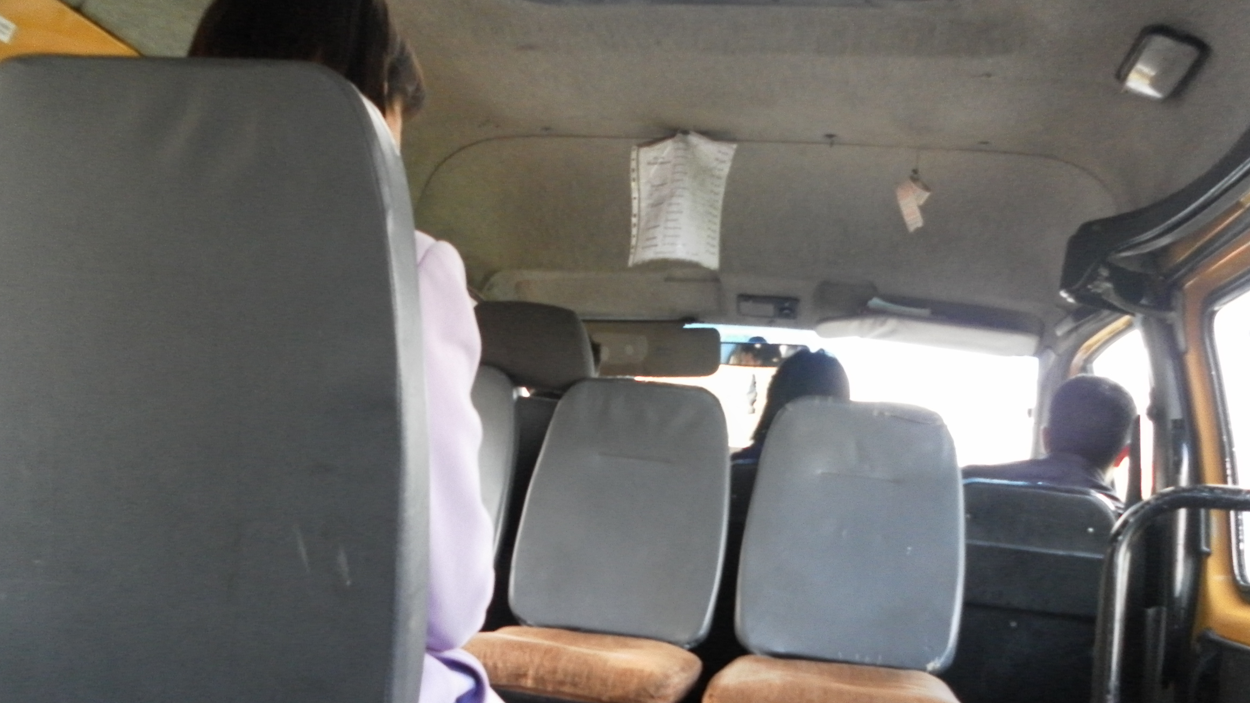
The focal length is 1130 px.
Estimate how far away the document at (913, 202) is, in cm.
253.8
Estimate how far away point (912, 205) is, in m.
2.52
